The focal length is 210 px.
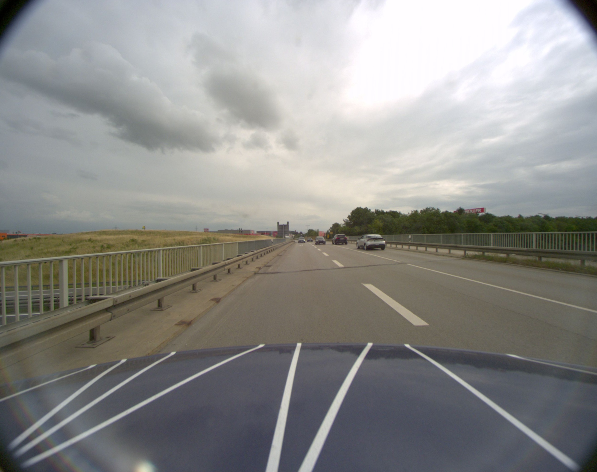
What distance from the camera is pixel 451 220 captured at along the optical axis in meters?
69.6

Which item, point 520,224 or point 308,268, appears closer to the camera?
point 308,268

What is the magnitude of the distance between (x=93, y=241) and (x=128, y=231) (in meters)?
17.2

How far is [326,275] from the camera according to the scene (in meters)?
8.75

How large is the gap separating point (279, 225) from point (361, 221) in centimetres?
3131

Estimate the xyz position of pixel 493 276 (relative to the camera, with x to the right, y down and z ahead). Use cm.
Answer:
(704, 137, 760)

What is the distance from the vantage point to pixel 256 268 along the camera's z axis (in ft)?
34.2

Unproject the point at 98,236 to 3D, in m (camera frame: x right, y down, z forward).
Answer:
(-63.23, -0.47, 65.94)

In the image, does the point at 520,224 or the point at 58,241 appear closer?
the point at 58,241

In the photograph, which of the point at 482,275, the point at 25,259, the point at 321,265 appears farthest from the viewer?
the point at 25,259

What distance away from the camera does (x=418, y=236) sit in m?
22.8

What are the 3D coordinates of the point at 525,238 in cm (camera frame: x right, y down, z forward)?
(1275, -1, 1181)

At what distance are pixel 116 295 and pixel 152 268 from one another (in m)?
1.09

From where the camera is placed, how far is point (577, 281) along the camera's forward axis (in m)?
6.49

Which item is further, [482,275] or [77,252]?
[77,252]

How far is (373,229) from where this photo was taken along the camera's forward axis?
63.1 meters

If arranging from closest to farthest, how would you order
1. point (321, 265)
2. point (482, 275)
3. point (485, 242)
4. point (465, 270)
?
1. point (482, 275)
2. point (465, 270)
3. point (321, 265)
4. point (485, 242)

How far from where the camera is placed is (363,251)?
18.9 metres

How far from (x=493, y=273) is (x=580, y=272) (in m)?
2.27

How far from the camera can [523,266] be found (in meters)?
8.70

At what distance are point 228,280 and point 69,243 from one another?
8128 cm

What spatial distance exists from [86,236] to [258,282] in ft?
288

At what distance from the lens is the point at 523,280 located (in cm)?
678
